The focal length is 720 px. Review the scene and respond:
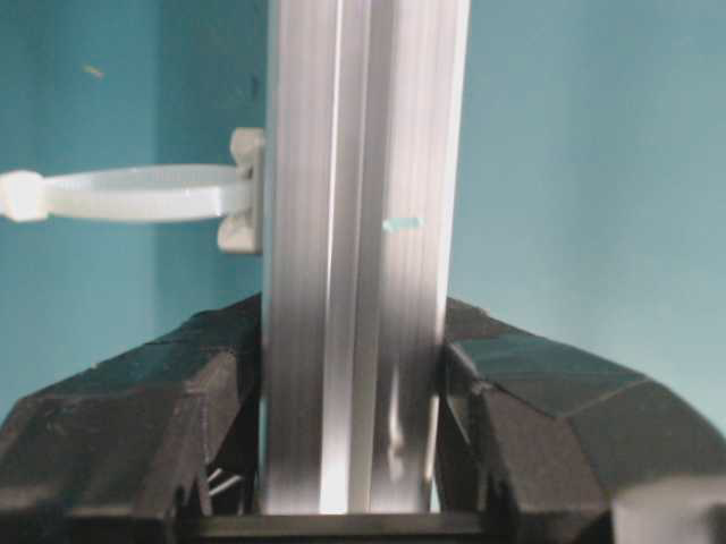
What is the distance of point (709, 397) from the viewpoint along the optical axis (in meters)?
0.268

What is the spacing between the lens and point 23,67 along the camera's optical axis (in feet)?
0.776

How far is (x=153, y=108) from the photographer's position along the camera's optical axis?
0.790 ft

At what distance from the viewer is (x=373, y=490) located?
119 millimetres

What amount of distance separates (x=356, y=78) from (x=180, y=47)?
14.6 cm

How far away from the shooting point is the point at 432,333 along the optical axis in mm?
114

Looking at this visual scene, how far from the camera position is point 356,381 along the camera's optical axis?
117mm

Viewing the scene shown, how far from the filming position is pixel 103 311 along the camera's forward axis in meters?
0.255

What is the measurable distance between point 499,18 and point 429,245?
0.151m

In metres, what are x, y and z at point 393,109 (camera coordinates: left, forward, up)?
(-0.006, 0.108, 0.024)

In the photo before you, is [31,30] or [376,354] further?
[31,30]

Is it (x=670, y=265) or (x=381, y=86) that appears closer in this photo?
(x=381, y=86)

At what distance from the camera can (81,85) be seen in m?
0.239

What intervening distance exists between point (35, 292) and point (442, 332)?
0.187m

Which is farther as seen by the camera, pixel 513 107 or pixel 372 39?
pixel 513 107

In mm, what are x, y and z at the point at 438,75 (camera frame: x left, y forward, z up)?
(-13, 108, 29)

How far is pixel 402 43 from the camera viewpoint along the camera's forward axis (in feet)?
0.348

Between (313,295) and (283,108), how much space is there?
2.9cm

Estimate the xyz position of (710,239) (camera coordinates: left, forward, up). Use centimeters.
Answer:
(-12.8, 25.4, 1.0)

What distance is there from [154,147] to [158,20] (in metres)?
0.041
